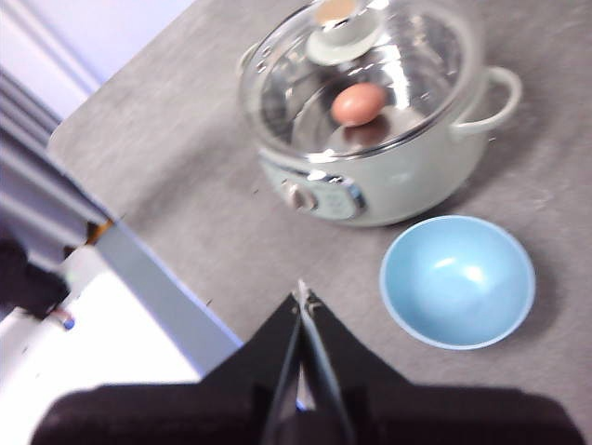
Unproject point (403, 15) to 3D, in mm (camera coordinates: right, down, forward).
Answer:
(113, -217, 440)

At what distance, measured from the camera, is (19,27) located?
4.217ft

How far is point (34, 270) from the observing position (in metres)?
0.533

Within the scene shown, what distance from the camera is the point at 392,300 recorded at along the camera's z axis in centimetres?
37.7

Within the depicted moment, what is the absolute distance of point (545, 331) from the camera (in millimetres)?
355

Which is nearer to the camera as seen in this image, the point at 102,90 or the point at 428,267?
the point at 428,267

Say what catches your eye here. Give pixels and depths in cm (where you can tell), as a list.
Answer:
- steamer [388,177]: 36.4 cm
- lid [361,64]
- plate [458,281]: 38.9 cm

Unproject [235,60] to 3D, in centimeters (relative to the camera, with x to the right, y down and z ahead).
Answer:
(-10.4, -27.9, 72.4)

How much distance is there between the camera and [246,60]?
0.475m

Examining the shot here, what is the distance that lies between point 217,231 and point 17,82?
127.1cm

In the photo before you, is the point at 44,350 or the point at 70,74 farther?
the point at 70,74

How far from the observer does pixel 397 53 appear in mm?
472

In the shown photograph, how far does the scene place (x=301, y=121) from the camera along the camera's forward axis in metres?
0.492

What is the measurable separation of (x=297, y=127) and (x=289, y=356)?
41.6cm

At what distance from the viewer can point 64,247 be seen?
170.3cm

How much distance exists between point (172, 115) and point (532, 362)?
61.1cm

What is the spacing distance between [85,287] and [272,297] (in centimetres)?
28.1

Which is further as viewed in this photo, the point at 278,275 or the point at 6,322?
the point at 6,322
